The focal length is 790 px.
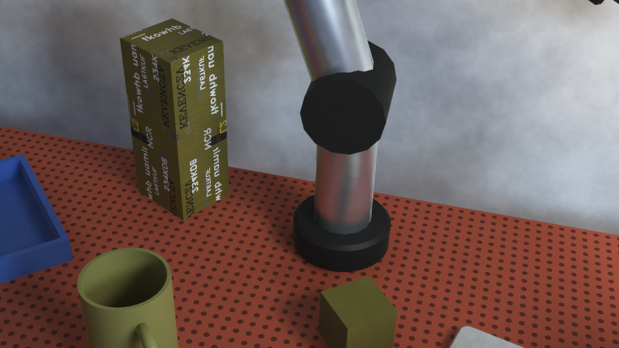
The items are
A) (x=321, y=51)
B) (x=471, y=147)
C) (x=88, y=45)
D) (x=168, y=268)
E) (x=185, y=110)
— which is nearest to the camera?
(x=168, y=268)

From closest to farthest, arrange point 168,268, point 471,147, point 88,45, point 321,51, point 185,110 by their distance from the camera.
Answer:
point 168,268 < point 321,51 < point 185,110 < point 471,147 < point 88,45

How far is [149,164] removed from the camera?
83.9 cm

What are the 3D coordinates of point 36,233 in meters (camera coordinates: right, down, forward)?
(-0.282, 0.062, 0.813)

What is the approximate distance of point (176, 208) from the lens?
0.840 metres

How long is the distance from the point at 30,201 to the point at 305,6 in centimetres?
40.3

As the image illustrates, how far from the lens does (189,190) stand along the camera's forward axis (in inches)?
32.58

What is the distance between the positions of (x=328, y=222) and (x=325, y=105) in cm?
14.0

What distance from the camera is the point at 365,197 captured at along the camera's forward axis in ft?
2.490

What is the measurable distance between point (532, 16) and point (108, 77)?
55.9 cm

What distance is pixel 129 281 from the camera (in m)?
0.647

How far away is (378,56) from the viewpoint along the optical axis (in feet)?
2.348

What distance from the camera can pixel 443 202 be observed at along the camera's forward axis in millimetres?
1041

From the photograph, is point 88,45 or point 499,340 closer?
point 499,340

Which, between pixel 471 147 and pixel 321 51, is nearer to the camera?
pixel 321 51

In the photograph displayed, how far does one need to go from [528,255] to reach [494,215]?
0.230 feet

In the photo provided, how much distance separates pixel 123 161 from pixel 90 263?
0.331 meters

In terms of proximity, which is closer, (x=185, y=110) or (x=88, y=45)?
(x=185, y=110)

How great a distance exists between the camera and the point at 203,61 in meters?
0.765

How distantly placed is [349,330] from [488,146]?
0.408 m

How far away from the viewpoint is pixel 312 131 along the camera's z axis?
0.700m

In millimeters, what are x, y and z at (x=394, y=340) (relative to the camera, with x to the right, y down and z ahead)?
(77, 151, 709)

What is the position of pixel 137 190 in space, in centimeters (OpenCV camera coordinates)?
(-19.4, 1.8, 88.5)
